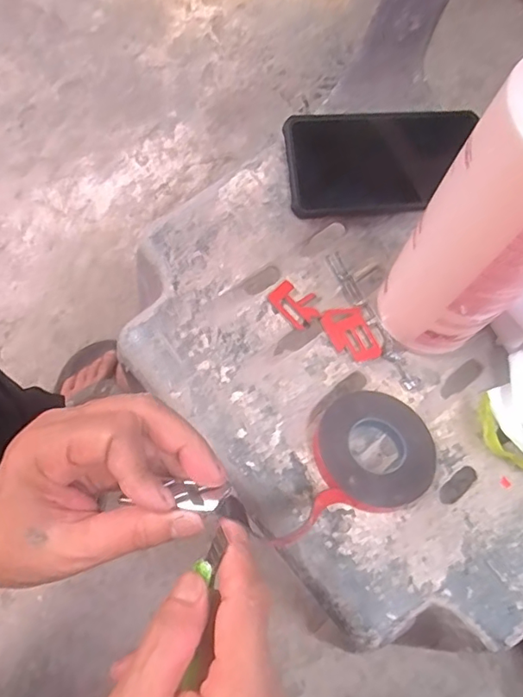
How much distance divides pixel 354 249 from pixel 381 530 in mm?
220

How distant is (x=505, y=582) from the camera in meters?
0.329

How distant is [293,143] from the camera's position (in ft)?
1.384

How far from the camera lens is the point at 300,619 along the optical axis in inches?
26.79

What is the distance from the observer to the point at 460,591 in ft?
1.077

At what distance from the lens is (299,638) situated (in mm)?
673

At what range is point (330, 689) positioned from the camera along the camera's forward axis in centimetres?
65.3

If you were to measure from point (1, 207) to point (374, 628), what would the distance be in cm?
81.2

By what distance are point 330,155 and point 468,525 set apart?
29.5 centimetres

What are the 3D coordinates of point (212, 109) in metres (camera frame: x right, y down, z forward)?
(-0.085, -0.418, 0.927)

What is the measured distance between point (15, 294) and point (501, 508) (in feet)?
2.337

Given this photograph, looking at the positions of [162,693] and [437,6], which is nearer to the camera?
[162,693]

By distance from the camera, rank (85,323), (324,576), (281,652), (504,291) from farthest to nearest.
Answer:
(85,323), (281,652), (324,576), (504,291)

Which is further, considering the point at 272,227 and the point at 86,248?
the point at 86,248

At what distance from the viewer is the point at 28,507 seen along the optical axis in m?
0.245

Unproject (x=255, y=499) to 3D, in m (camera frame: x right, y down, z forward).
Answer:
(-0.004, 0.100, 0.348)

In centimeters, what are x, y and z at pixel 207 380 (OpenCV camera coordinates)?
(-3.7, 2.2, 36.8)

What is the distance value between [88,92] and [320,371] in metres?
0.779

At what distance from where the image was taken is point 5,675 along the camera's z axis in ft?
2.083

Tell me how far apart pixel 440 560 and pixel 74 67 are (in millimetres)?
973

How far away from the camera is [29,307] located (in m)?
0.787

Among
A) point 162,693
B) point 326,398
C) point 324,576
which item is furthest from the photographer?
point 326,398

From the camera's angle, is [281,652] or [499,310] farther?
[281,652]
